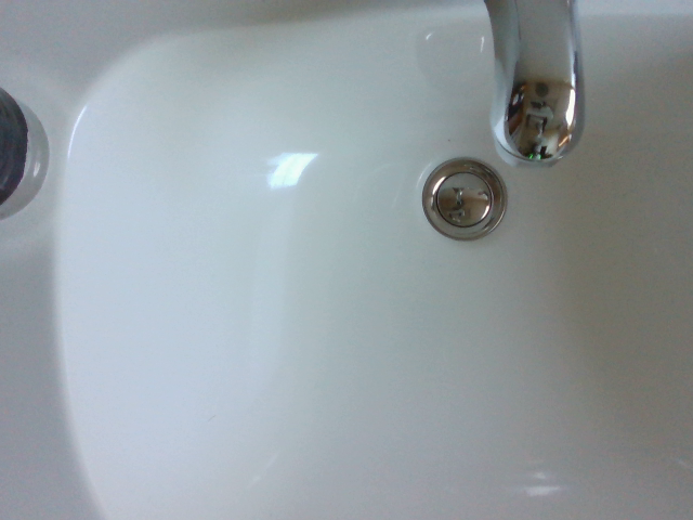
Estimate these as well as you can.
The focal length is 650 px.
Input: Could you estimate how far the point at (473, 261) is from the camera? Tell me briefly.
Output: Around 424 mm.
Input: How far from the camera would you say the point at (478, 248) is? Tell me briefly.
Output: Depth: 424 mm.
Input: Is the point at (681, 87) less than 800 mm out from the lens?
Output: yes
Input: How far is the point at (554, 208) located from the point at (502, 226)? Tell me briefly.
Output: About 35 mm apart.
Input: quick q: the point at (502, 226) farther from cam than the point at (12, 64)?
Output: yes
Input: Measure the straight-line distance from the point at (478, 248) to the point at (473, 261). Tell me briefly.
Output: Roughly 9 mm in a straight line.
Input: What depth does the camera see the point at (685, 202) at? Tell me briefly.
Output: 419 mm.
